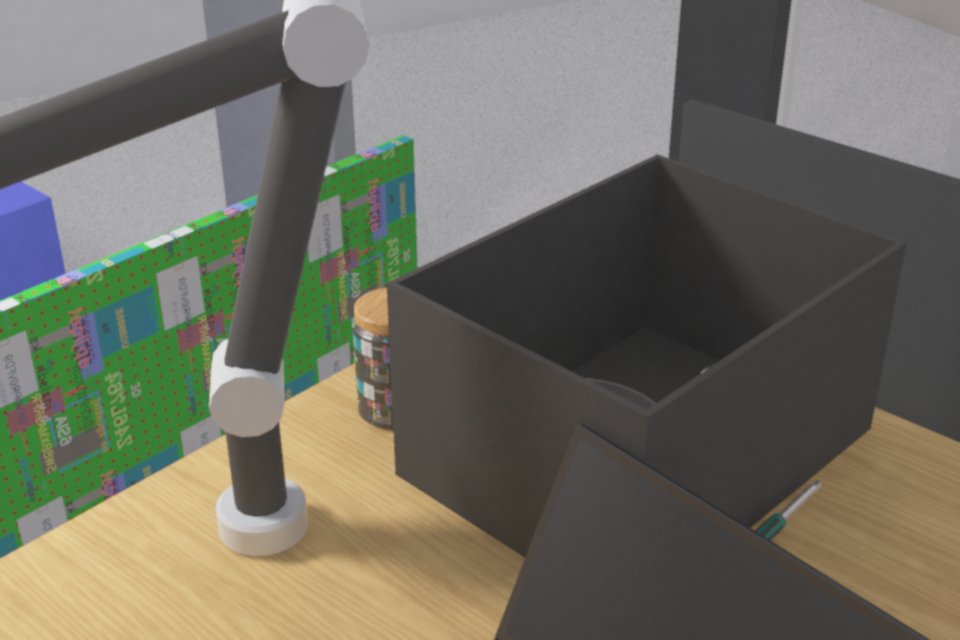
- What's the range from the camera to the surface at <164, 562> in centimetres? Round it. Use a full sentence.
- The camera is separated from the surface at <164, 562> by 117 centimeters.
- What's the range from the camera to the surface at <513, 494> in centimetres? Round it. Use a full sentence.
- The camera is separated from the surface at <513, 494> by 115 centimeters.
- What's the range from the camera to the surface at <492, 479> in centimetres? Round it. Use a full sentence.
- The camera is separated from the surface at <492, 479> by 116 centimeters.
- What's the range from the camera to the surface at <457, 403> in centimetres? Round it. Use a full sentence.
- The camera is separated from the surface at <457, 403> by 115 centimeters.
